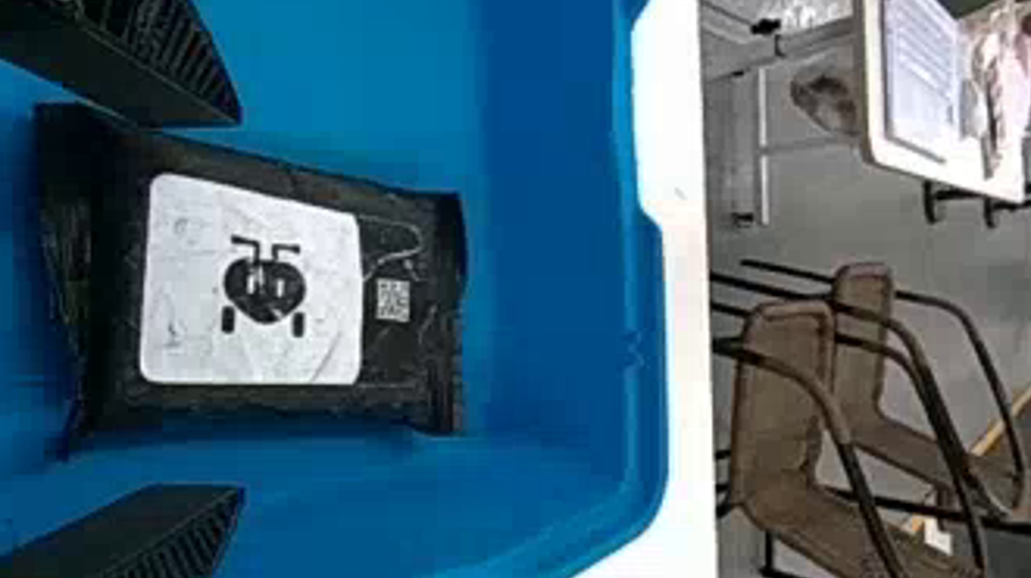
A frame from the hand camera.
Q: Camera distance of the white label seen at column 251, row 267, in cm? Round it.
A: Estimated at 20 centimeters.
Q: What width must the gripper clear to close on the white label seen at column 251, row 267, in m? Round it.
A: It's about 0.07 meters across.
